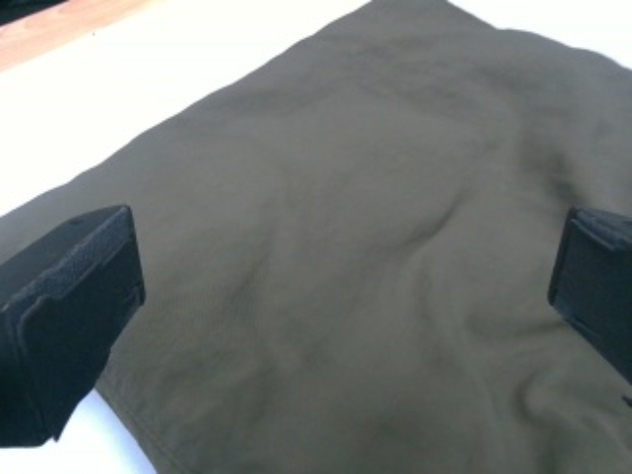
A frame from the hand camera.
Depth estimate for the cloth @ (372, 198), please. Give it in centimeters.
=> 17.5cm.
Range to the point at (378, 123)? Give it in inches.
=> 7.8in.
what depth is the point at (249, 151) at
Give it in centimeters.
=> 18.9cm.
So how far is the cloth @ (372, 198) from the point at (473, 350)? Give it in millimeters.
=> 70mm.
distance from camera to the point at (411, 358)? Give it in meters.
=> 0.140m.
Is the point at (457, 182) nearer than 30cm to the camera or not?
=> Yes.
